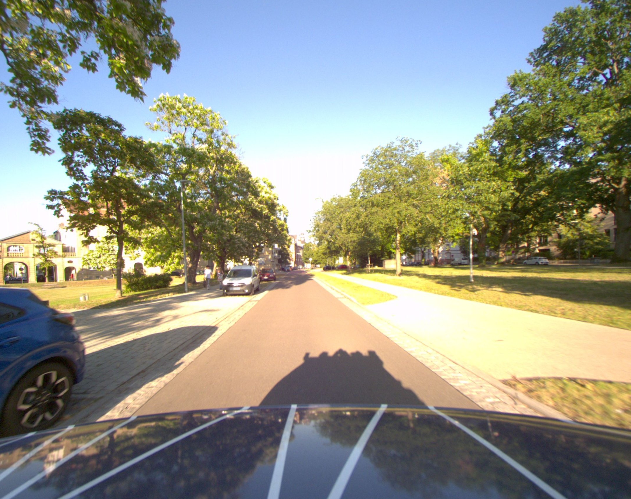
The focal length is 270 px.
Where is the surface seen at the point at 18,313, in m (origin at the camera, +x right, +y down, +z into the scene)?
(-3.08, 0.65, 2.47)

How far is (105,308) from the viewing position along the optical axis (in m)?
9.92

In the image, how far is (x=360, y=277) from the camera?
27.6m

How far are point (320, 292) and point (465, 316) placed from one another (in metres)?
9.58

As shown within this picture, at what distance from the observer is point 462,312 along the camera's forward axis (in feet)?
27.6

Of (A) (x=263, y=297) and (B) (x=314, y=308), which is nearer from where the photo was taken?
(B) (x=314, y=308)

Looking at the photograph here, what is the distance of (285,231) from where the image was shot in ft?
163

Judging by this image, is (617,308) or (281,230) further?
(281,230)

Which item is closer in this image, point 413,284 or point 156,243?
point 413,284

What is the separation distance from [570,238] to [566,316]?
56.1 meters

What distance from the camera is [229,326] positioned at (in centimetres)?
756

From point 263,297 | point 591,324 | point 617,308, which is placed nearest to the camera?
point 591,324

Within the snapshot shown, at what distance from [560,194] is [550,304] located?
19.8 meters

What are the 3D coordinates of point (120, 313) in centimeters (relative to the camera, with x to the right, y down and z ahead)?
(-733, 237, 922)

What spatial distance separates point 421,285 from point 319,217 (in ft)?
90.5

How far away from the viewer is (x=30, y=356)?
88.2 inches

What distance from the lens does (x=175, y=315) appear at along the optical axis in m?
9.05

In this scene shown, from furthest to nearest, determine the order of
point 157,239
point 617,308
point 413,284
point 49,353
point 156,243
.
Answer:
1. point 156,243
2. point 157,239
3. point 413,284
4. point 617,308
5. point 49,353

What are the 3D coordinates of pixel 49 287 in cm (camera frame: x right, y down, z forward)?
(-4440, 613, 4035)

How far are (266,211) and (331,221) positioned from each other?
12558mm

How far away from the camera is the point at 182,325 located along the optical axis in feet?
25.1

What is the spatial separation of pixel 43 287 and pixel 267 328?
54476mm

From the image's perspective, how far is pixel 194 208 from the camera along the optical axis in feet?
60.2
